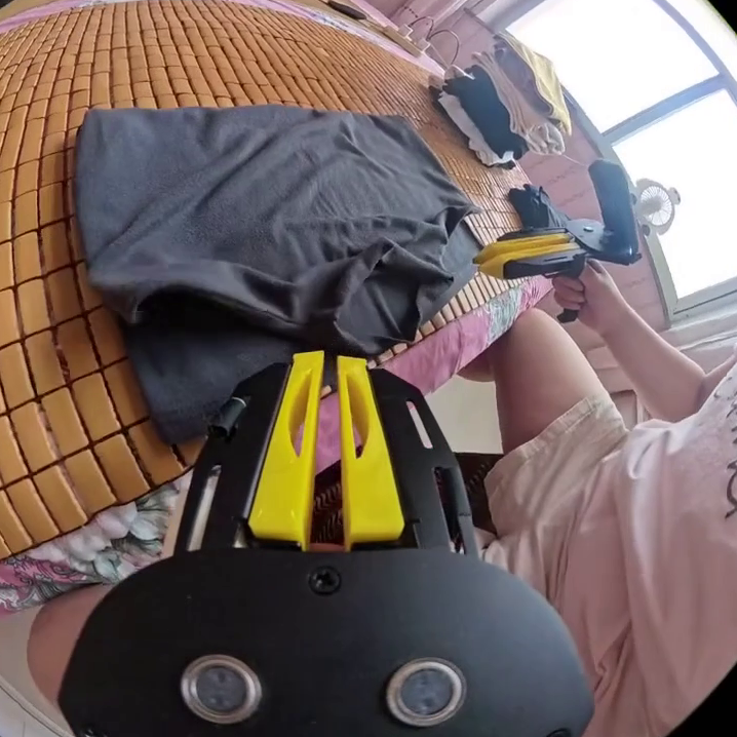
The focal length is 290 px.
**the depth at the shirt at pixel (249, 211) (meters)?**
Depth: 0.191 metres.

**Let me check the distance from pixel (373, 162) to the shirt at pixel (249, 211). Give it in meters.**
About 0.191 metres, straight-line.

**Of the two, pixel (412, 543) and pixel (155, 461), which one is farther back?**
Pixel (155, 461) is further.

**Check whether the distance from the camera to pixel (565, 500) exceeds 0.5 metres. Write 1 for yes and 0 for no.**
0

